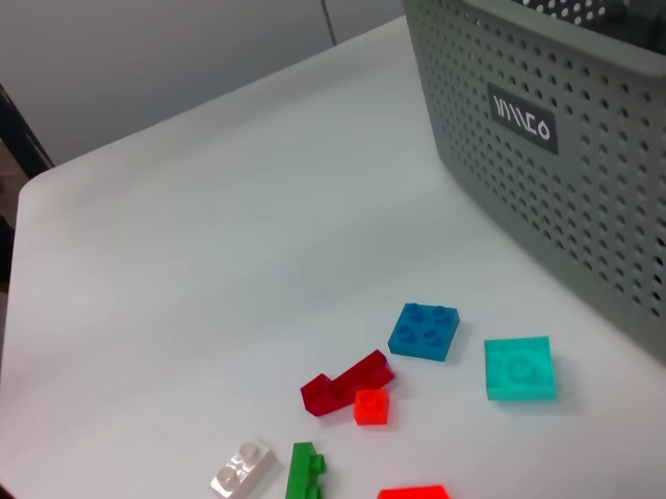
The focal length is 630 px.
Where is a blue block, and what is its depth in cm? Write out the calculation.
Position in the image: (424, 331)
Edge pixels: (395, 326), (453, 336)
Size in pixels = sqrt((453 - 395)^2 + (336 - 326)^2) = 59 px
Physical size ≈ 3.2 cm
Depth = focal length * physical size / size in pixels = 630 * 3.2 / 59 = 34.2 cm
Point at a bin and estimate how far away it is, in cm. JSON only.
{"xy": [541, 156], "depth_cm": 30.1}
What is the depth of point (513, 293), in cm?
36.0
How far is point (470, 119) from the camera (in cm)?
36.4
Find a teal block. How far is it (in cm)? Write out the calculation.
Position in the image: (519, 368)
Edge pixels: (485, 371), (553, 368)
Size in pixels = sqrt((553 - 485)^2 + (371 - 368)^2) = 68 px
Physical size ≈ 3.2 cm
Depth = focal length * physical size / size in pixels = 630 * 3.2 / 68 = 29.6 cm
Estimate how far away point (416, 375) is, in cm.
33.8
